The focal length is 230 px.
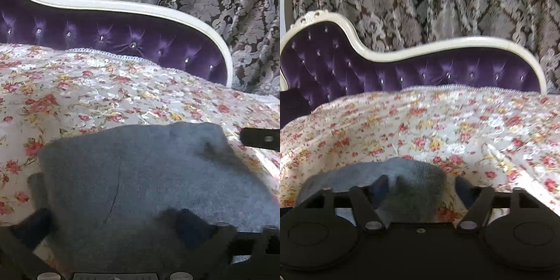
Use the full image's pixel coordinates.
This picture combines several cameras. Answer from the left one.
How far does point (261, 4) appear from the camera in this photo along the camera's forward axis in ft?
1.922

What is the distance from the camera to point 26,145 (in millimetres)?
209

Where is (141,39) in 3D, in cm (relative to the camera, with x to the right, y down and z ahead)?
(1.1, -29.6, 61.3)

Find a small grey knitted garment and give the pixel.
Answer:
[147,176]

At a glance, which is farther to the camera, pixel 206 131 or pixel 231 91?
pixel 231 91

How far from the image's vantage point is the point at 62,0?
535 millimetres

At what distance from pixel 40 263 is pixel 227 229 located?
81mm

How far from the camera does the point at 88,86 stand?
0.368 m

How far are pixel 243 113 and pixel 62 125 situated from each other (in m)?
0.447

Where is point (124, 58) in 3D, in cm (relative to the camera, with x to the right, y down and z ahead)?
(-3.8, -22.7, 59.2)

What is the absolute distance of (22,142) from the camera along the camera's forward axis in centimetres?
21.1

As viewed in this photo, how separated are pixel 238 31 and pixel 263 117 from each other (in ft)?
1.172

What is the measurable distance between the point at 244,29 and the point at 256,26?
0.165 feet

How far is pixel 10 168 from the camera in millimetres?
179

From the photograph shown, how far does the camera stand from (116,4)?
0.573 m

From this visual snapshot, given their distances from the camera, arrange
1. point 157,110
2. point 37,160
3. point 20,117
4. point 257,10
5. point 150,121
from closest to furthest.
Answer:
point 37,160, point 20,117, point 150,121, point 157,110, point 257,10

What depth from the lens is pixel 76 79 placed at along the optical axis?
1.243ft

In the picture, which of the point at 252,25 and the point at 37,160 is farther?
the point at 252,25
